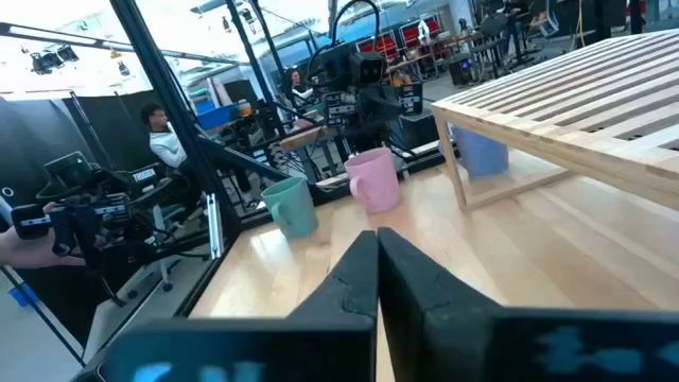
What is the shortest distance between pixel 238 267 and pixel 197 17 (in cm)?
423.3

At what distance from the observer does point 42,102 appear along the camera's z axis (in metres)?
2.35

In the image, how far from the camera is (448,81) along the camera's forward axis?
4.60 meters

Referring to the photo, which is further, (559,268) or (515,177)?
(515,177)

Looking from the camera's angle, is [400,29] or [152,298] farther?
[400,29]

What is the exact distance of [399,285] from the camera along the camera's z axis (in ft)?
0.26

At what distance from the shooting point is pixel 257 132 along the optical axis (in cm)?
231.0

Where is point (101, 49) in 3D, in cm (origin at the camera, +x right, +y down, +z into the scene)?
(-223.9, -134.1, 320.1)

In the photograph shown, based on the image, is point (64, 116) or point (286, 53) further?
point (286, 53)

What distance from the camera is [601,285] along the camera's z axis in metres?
0.31

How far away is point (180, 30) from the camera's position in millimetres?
3925

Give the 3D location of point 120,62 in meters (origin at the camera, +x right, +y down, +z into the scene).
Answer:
(-2.156, -1.278, 3.354)

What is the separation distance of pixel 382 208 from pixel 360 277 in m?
0.56

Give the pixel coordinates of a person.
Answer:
(159,121)

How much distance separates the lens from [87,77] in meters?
3.13

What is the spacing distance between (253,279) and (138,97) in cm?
347.8

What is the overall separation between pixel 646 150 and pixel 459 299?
16.5 cm

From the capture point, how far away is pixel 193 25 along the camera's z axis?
3.96 meters
